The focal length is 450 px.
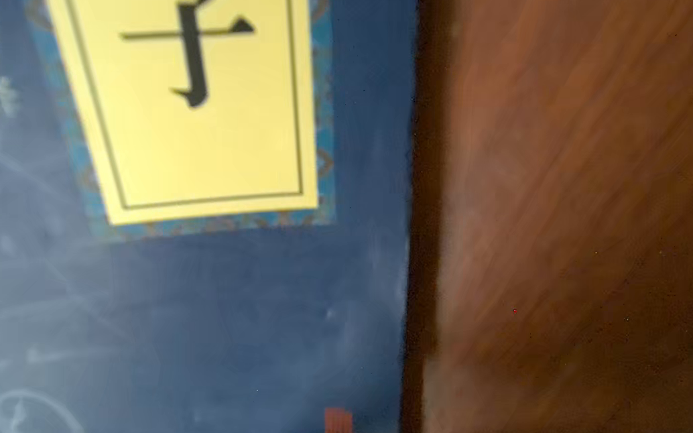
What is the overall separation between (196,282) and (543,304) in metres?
0.053

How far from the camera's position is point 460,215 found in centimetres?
6.8

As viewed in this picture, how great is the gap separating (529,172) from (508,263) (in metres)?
0.013

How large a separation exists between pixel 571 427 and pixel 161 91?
0.249 ft

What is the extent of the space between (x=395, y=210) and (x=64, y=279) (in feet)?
0.162

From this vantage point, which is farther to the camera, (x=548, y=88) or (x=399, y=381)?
(x=399, y=381)

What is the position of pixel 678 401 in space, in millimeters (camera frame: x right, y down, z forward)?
(47, 24, 62)

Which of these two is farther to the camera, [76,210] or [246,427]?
[246,427]

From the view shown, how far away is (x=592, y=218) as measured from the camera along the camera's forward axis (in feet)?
0.198

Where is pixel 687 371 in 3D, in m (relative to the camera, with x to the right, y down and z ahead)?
(0.047, 0.020, 0.060)

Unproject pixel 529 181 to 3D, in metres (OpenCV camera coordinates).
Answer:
(0.025, -0.004, 0.063)

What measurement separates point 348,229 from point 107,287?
3.7cm

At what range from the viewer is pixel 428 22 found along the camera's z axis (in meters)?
0.062

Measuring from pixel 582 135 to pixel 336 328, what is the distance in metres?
0.046

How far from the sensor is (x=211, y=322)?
0.073 meters

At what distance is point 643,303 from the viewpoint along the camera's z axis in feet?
0.199

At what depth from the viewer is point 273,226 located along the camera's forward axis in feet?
0.221

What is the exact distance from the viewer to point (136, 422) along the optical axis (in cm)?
7.8

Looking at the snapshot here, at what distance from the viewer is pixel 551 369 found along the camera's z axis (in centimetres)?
6.8

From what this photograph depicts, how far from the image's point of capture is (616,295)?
6.2 centimetres
